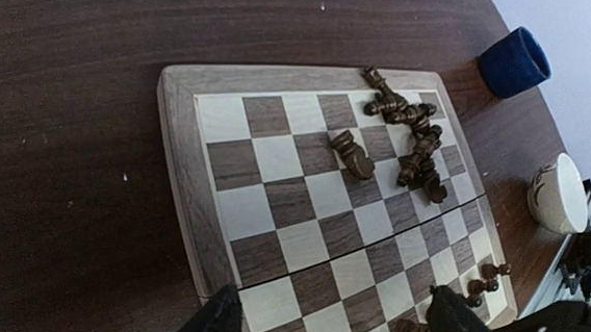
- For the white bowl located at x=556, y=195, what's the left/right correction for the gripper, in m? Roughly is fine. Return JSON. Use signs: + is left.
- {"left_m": -0.28}
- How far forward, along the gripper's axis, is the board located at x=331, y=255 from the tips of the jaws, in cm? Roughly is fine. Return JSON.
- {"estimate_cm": 10}
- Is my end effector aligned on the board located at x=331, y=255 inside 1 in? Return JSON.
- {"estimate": false}
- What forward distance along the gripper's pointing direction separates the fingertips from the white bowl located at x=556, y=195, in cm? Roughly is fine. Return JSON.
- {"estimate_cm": 25}
